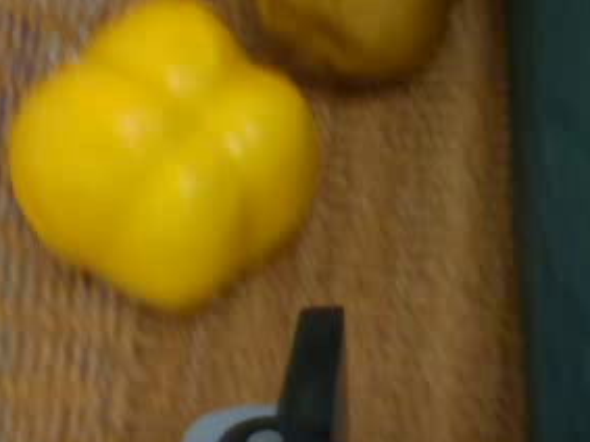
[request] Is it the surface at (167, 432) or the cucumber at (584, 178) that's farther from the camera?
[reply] The surface at (167, 432) is deeper.
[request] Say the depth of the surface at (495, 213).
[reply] Estimated at 35.8 cm.
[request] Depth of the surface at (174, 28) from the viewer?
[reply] The camera is 33.8 cm from the surface at (174, 28).
